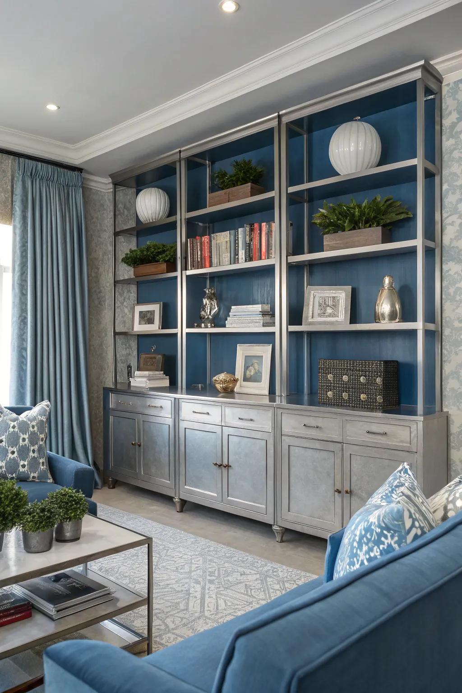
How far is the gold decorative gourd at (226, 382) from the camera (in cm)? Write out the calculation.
Edges: (212, 382), (237, 382)
Physical span ≈ 18.5 cm
Span in pixels = 237 - 212 = 25 px
Focal length ≈ 540 px
Depth = focal length · physical span / span in pixels = 540 · 18.5 / 25 = 399.6 cm
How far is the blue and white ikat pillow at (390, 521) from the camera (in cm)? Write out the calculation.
Edges: (332, 578), (434, 516)
Physical span ≈ 26.6 cm
Span in pixels = √((434 - 332)² + (578 - 516)²) = 119 px
Depth = focal length · physical span / span in pixels = 540 · 26.6 / 119 = 120.7 cm
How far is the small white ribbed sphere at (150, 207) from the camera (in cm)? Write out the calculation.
Edges: (150, 187), (150, 223)
Physical span ≈ 30.0 cm
Span in pixels = 223 - 187 = 36 px
Depth = focal length · physical span / span in pixels = 540 · 30.0 / 36 = 450.0 cm
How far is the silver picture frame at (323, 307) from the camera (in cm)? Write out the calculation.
Edges: (303, 306), (350, 306)
Physical span ≈ 30.0 cm
Span in pixels = 350 - 303 = 47 px
Depth = focal length · physical span / span in pixels = 540 · 30.0 / 47 = 344.7 cm
